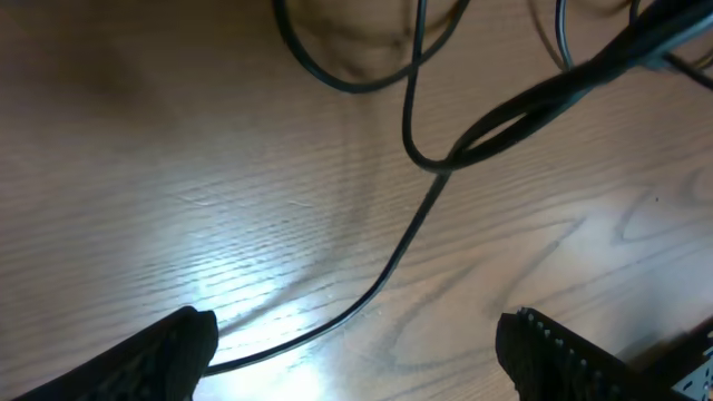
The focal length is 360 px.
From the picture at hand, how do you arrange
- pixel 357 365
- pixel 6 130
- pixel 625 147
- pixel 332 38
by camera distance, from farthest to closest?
pixel 625 147, pixel 357 365, pixel 332 38, pixel 6 130

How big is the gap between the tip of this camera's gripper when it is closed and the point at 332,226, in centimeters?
10.9

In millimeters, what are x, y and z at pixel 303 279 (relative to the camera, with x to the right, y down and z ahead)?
(-31, 43, 201)

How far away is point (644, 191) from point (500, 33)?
21.2 cm

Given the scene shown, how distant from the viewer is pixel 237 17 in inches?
6.31

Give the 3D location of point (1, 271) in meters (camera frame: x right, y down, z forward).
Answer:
(-0.146, 0.029, 0.146)

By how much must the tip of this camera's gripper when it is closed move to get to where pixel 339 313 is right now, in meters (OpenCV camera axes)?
(-0.011, 0.033, 0.120)

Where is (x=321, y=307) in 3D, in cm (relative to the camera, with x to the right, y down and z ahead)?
(-2.2, 6.2, 20.9)

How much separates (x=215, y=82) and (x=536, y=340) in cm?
15.8

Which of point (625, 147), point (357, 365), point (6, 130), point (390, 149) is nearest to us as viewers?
point (6, 130)

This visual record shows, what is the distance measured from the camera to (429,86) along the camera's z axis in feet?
0.68

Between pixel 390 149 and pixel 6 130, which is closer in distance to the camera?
pixel 6 130

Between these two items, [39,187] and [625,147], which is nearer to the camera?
[39,187]

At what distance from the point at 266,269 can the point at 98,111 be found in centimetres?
10.3

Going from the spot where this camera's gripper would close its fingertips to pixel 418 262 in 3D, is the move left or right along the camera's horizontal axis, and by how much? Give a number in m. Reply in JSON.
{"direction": "right", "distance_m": 0.038}

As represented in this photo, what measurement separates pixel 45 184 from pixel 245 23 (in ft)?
0.35

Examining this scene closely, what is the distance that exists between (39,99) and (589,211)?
348 millimetres

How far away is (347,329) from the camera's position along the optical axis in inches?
8.66

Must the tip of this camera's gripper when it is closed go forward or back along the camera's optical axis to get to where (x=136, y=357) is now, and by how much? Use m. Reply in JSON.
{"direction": "back", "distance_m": 0.027}

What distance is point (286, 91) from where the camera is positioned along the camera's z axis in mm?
176

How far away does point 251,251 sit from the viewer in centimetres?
18.6

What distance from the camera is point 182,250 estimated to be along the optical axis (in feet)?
0.56

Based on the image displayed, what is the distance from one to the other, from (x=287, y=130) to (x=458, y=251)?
0.451 ft

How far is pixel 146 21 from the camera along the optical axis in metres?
0.15

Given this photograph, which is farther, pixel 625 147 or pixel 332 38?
pixel 625 147

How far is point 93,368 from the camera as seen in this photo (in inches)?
2.47

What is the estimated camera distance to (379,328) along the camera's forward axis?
0.23 meters
